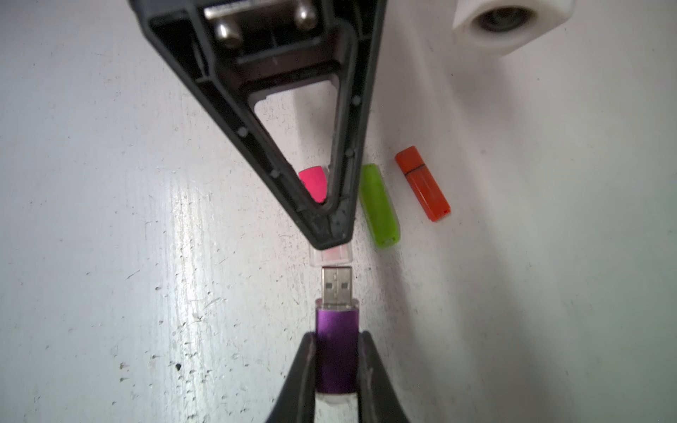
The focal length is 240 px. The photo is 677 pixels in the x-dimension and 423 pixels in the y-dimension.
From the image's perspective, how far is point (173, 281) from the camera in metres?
0.15

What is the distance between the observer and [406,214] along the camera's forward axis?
18.0cm

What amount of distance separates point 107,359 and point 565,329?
30.4cm

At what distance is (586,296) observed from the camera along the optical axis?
0.591ft

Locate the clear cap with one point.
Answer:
[331, 255]

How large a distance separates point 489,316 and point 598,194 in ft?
0.48

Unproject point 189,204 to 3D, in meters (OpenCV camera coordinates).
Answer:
(-0.102, -0.003, 0.165)

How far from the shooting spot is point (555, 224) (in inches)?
7.54

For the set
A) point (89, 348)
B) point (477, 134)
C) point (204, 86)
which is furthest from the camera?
point (477, 134)

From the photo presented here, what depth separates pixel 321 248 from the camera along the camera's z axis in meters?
0.09

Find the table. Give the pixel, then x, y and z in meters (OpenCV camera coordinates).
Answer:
(109, 219), at (-0.151, 0.006, 0.158)

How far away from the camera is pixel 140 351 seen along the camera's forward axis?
14.3 cm

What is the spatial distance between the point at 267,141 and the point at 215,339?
13.1cm

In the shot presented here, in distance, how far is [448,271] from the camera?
0.17 m

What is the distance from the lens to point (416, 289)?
0.550ft

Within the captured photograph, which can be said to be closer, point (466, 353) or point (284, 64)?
point (284, 64)

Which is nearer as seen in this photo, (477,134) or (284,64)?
(284,64)

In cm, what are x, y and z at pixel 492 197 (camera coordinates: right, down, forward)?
(12.6, -0.9, 19.1)

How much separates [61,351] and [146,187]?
10.0 centimetres
